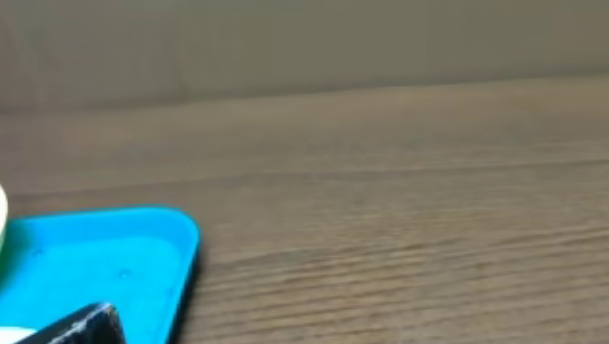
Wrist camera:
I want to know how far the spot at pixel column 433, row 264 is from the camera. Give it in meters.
0.384 meters
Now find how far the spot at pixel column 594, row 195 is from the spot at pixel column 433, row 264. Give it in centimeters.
13.4 centimeters
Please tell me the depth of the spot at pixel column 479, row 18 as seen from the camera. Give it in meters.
0.570 meters
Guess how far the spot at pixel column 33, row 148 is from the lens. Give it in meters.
0.605 meters
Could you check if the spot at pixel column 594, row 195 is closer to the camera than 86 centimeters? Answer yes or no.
Yes
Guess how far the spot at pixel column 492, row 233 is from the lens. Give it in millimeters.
399 millimeters
